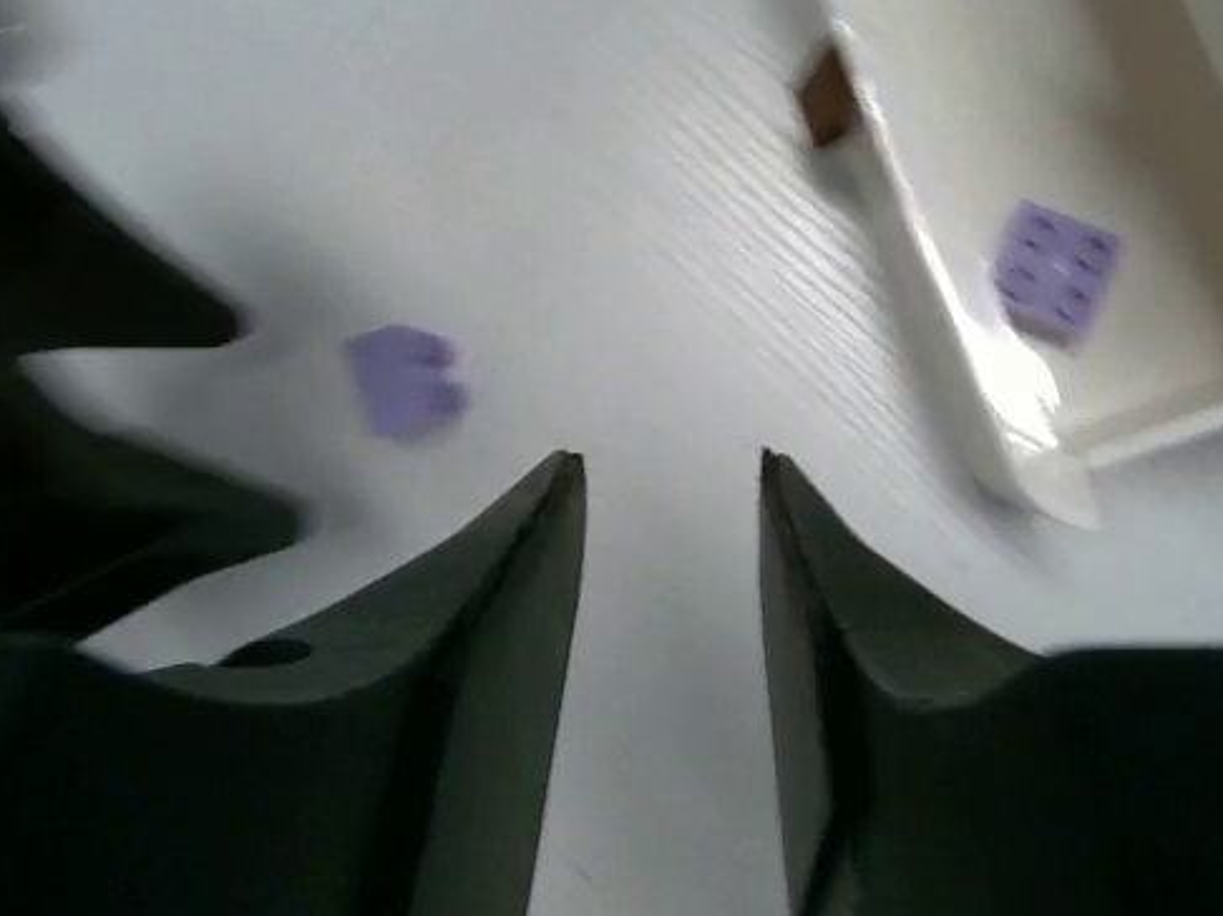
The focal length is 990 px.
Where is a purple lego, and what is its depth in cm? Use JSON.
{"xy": [1055, 262], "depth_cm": 28.8}
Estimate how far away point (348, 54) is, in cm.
34.9
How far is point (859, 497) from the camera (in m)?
0.320
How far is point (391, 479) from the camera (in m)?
0.337
